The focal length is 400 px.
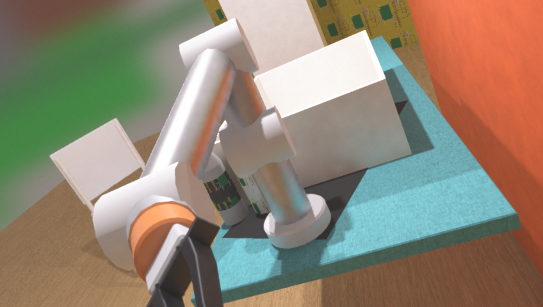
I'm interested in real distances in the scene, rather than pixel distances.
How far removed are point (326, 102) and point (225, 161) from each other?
26.1 cm

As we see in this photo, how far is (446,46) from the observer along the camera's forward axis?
4.552 feet

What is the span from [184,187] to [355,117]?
45.7cm

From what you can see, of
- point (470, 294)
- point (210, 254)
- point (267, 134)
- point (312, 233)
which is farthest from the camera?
point (470, 294)

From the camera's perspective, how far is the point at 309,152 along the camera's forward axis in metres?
0.84

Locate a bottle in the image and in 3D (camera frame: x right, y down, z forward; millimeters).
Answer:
(223,192), at (-102, 84, 844)

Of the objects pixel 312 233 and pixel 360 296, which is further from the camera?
pixel 360 296

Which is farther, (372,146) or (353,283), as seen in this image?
(353,283)

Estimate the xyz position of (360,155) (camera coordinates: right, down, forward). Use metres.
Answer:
(0.186, 0.003, 0.827)

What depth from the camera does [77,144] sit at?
221.4 cm

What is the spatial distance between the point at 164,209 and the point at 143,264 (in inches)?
2.14

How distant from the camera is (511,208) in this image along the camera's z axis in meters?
0.56

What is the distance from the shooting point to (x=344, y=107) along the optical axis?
78.8 centimetres

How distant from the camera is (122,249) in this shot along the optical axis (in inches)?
16.75

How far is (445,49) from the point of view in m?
1.43

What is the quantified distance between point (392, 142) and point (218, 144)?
368mm

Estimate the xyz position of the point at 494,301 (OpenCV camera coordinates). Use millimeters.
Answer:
(688, 458, 1226)

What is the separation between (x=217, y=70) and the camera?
599mm
